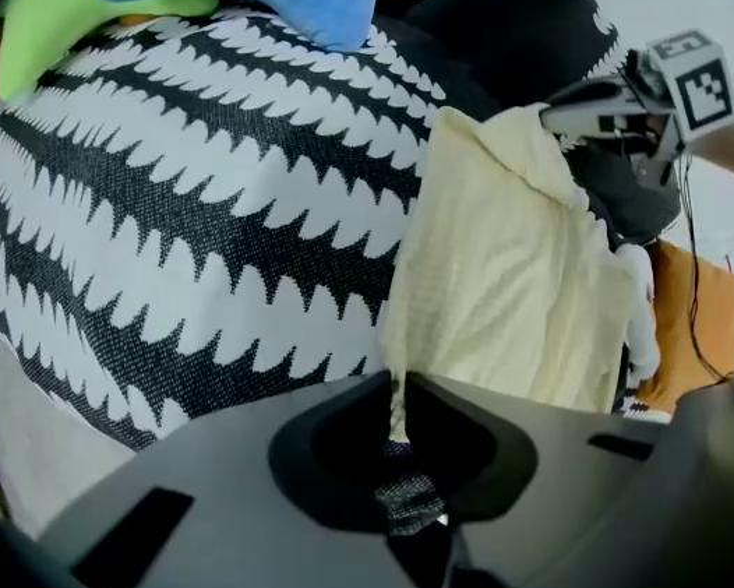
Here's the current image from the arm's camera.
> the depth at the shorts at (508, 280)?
Approximately 14.2 centimetres
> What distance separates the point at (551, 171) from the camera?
Approximately 14.6 centimetres
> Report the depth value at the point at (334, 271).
Approximately 11.8 centimetres
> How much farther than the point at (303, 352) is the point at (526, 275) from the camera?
Approximately 3.8 centimetres
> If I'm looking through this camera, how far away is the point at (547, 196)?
Approximately 16.5 centimetres
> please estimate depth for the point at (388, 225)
Approximately 13.1 centimetres
